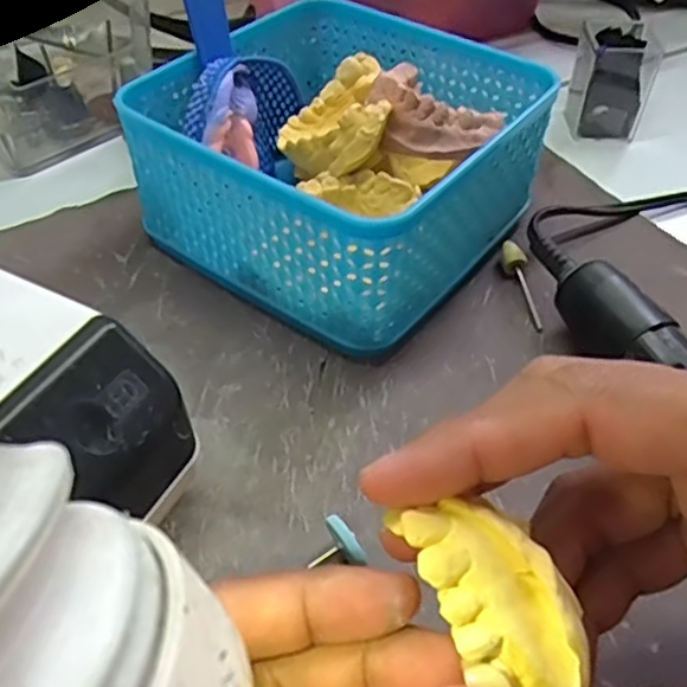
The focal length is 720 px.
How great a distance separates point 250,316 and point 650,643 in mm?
171

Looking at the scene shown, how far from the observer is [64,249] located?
301 mm

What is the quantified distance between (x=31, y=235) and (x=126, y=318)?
71 millimetres

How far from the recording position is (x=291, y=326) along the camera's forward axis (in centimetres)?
27.2

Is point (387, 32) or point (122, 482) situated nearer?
point (122, 482)

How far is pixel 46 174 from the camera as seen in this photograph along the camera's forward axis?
13.47 inches

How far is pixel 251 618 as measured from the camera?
13.7cm

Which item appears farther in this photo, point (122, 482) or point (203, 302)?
point (203, 302)

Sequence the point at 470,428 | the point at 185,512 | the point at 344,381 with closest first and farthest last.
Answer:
the point at 470,428 < the point at 185,512 < the point at 344,381

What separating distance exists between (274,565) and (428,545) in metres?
0.084

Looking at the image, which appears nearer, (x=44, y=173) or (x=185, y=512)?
(x=185, y=512)

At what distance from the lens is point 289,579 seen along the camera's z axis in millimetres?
142

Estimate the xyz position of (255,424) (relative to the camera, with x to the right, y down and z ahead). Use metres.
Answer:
(-0.030, 0.027, 0.242)

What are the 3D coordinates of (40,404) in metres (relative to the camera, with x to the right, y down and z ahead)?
(-0.069, 0.014, 0.163)

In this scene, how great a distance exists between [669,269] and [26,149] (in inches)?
11.90

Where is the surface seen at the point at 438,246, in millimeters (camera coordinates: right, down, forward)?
(34, -34, 254)

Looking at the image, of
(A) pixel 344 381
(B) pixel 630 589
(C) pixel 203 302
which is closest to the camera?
(B) pixel 630 589

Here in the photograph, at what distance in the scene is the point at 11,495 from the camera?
62mm

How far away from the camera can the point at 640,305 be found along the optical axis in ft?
0.810

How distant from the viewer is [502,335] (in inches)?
10.71

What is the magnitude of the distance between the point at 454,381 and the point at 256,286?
8.3 centimetres

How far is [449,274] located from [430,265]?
2.2 centimetres

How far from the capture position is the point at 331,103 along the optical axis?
31.6cm
